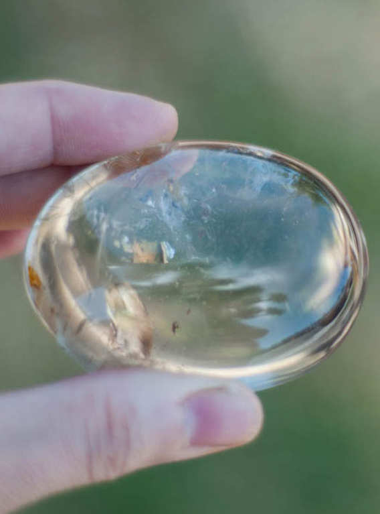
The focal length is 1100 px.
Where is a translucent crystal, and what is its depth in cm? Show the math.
Location: (199, 263)
Opposite edges: (25, 257), (365, 268)
Size in the image = √((365 − 25)² + (268 − 257)²) = 340 px
Actual size ≈ 6.5 cm
Depth = focal length × actual size ÷ size in the image = 1100 × 6.5 ÷ 340 = 21.0 cm
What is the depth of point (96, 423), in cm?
19.1
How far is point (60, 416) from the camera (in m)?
0.190
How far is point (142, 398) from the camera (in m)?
0.192
